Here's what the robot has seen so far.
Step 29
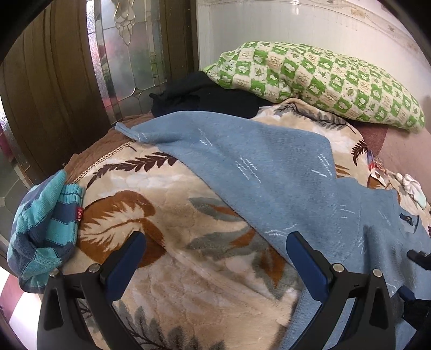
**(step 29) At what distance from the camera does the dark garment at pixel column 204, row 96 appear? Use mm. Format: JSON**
{"result_mm": 342}

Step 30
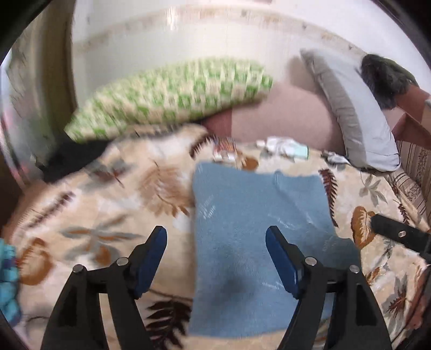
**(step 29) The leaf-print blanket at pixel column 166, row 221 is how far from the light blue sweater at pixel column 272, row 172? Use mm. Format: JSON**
{"result_mm": 147}

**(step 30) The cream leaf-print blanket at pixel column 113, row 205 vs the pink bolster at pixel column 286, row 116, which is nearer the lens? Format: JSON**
{"result": "cream leaf-print blanket"}

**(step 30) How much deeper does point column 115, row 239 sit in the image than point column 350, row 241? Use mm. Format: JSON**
{"result_mm": 62}

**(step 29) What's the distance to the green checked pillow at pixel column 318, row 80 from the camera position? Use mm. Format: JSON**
{"result_mm": 265}

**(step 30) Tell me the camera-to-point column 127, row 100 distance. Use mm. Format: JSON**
{"result_mm": 372}

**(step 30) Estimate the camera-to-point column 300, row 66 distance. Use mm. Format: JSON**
{"result_mm": 574}

